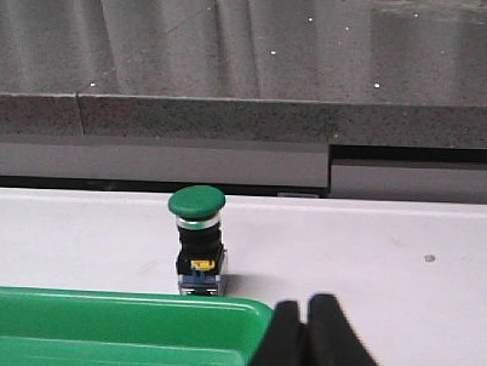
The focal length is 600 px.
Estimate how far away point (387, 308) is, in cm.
41.5
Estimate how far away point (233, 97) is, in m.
0.523
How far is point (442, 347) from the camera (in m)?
0.380
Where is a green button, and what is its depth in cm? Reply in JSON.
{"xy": [195, 202], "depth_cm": 39.5}
